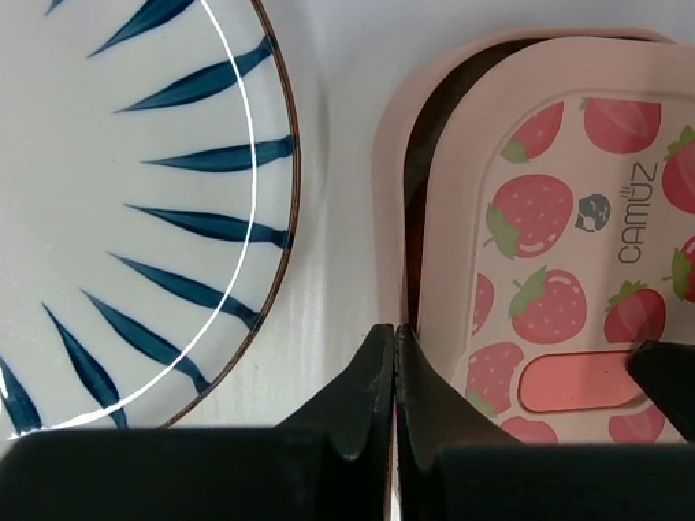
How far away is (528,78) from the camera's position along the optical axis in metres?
0.126

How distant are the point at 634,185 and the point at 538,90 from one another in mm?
38

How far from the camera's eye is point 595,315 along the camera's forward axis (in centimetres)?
14.6

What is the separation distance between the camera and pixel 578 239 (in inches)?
5.47

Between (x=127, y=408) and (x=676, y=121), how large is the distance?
0.186 m

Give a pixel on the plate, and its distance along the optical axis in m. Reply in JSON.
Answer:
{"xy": [95, 186], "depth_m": 0.163}

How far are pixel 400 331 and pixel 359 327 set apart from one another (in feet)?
0.193

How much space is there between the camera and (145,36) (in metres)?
0.153

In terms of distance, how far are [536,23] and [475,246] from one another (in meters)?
0.090

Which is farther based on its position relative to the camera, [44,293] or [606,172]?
[44,293]

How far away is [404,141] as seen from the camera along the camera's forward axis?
0.463 ft

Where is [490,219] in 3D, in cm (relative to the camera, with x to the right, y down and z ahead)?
(3.6, -1.0, 13.4)

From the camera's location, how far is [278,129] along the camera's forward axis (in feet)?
0.537

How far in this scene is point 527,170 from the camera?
13.2 centimetres

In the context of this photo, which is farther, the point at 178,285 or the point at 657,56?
the point at 178,285

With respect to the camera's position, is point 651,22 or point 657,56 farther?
point 651,22

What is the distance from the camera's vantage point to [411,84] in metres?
0.166

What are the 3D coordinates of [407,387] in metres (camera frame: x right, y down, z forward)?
(0.011, 0.024, 0.099)
